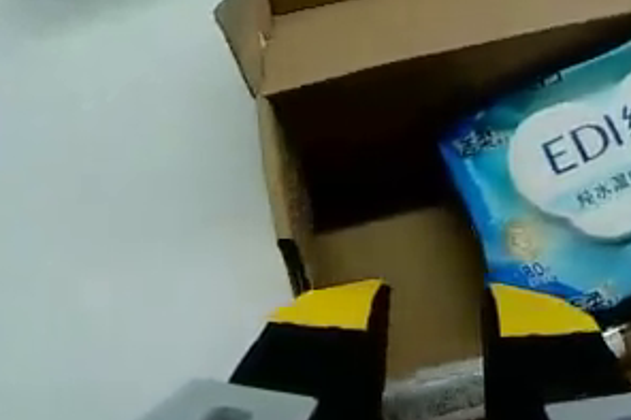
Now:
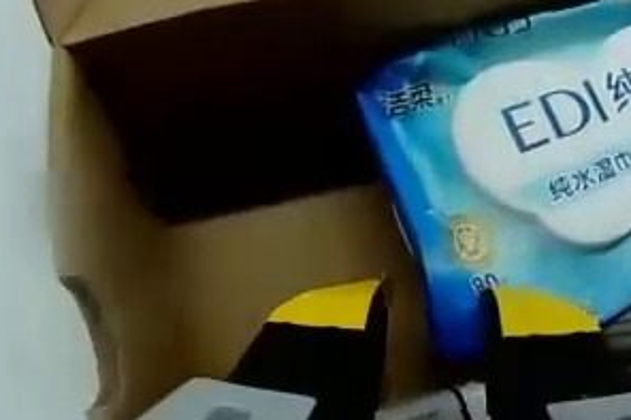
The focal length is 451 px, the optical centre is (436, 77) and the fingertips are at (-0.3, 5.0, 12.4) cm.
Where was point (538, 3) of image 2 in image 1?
[572, 54]
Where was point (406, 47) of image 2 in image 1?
[471, 107]
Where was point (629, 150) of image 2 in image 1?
out of view
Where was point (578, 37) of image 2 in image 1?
[602, 80]
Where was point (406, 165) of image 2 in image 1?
[474, 189]
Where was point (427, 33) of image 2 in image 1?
[486, 93]
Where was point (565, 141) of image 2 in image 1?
[590, 164]
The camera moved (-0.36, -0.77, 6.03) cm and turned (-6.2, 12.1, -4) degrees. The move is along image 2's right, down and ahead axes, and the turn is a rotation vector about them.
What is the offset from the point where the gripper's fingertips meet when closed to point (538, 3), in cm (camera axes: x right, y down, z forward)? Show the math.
Same point in image 1: (572, 54)
Lens distortion: too large to triangulate
Depth by eye ≈ 16.7 cm
Right of the camera = (x - centre x) × depth / focal length = (538 - 436) × 16.7 / 451 = 3.8 cm
Down from the camera = (y - centre y) × depth / focal length = (3 - 77) × 16.7 / 451 = -2.7 cm
Offset = (right, down, depth) - fingertips = (3.8, -2.7, 16.7) - (-0.3, 5.0, 12.4) = (4.1, -7.7, 4.3) cm
Would closing now pinch that exact spot? no
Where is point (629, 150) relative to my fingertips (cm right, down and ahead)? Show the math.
Same point in image 1: out of view, so can't triangulate
Depth by eye ≈ 14.4 cm
Right of the camera ≈ 6.7 cm
Down from the camera ≈ 2.5 cm
Offset = (right, down, depth) - fingertips = (6.7, 2.5, 14.4) - (-0.3, 5.0, 12.4) = (7.0, -2.5, 2.0) cm
Would closing now pinch that exact spot? no
